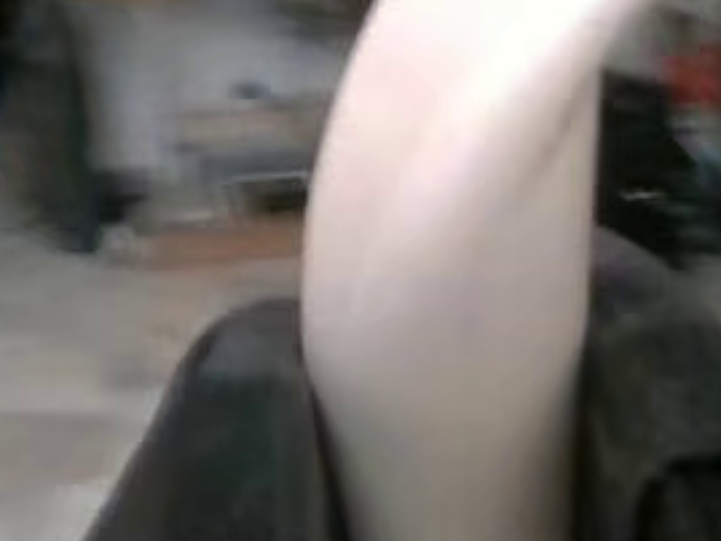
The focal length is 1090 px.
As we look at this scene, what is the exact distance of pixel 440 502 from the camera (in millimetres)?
76

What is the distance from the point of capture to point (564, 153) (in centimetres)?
6.9

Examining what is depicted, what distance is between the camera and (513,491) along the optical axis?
0.077m

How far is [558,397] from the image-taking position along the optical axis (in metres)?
0.075

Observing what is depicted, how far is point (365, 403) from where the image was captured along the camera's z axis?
0.238ft
